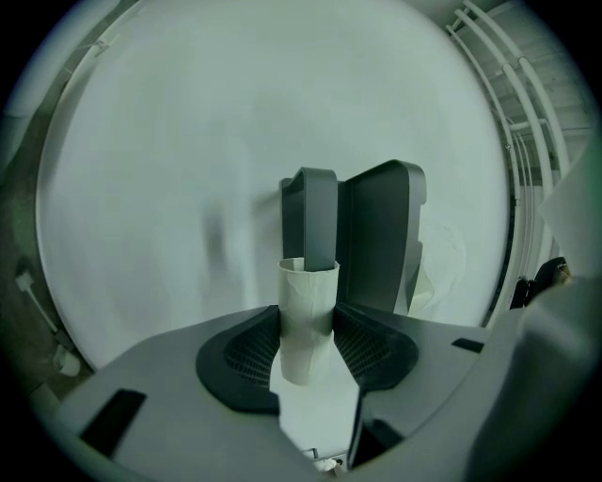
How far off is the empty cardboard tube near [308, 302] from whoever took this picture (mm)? Estimated at 76 mm.
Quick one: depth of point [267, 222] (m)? The camera is 0.145 m from point [267, 222].
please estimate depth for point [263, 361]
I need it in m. About 0.069 m from the camera.
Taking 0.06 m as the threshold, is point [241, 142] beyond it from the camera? yes
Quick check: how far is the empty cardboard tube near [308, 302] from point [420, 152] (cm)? I get 30.1 cm.
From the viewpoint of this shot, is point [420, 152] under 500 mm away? yes
